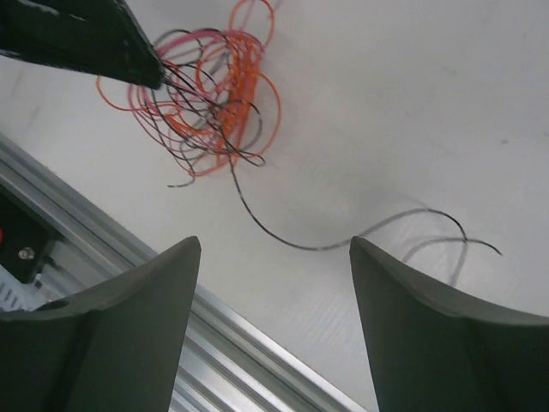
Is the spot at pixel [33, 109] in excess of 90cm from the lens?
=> no
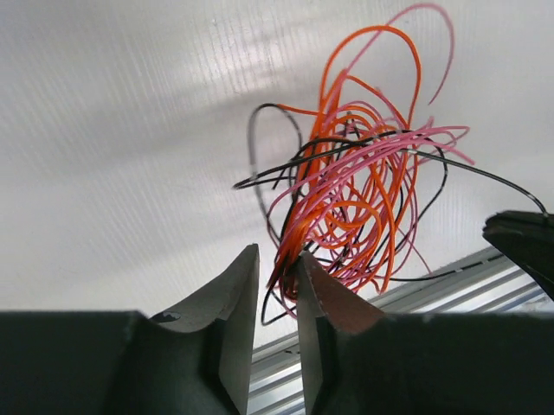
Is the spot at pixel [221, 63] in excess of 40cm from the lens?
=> no
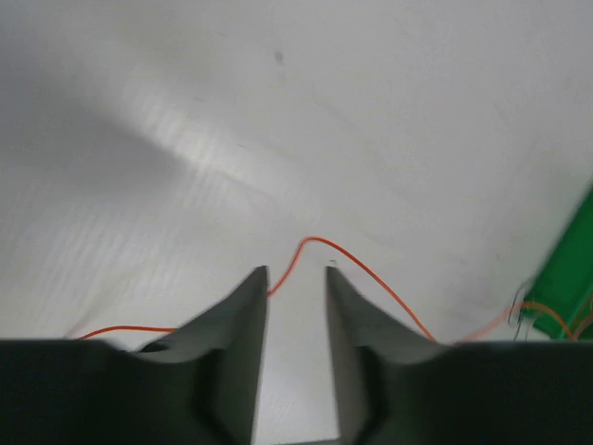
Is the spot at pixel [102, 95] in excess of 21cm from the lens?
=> no
